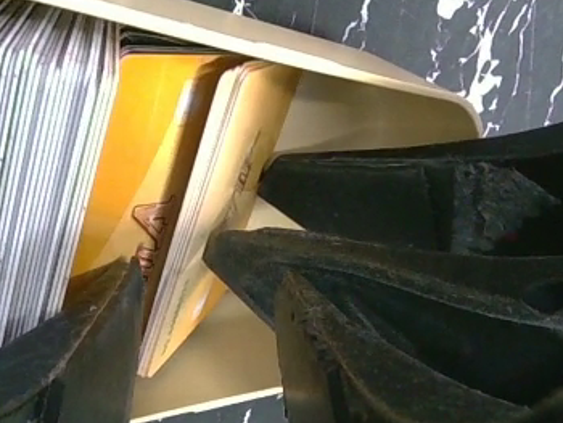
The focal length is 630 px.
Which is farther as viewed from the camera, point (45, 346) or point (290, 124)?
point (290, 124)

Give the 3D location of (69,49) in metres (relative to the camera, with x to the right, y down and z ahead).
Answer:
(-0.036, -0.028, 0.105)

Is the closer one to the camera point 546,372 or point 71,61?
point 71,61

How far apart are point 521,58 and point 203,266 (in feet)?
0.571

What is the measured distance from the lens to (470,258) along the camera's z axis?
0.433 ft

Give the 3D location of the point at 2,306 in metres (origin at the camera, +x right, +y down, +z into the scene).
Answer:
(-0.052, 0.018, 0.114)

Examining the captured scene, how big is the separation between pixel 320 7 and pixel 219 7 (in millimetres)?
36

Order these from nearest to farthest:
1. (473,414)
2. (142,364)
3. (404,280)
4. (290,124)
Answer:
1. (473,414)
2. (404,280)
3. (142,364)
4. (290,124)

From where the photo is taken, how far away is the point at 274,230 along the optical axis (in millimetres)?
152

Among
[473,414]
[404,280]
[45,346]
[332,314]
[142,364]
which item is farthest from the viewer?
[142,364]

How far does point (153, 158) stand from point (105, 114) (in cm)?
2.7

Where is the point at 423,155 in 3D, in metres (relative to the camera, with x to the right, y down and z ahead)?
(0.037, -0.015, 0.171)

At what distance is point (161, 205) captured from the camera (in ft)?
0.478

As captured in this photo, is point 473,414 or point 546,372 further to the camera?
point 546,372

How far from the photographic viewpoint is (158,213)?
14.7cm

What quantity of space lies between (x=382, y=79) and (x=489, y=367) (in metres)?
0.064

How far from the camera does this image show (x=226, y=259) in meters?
0.154

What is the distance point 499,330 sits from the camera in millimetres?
124

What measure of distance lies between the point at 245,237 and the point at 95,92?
58 millimetres

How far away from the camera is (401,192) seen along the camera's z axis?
175mm

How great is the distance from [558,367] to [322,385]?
5.9 centimetres

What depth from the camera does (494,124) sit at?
0.285 meters

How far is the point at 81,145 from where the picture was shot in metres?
0.110
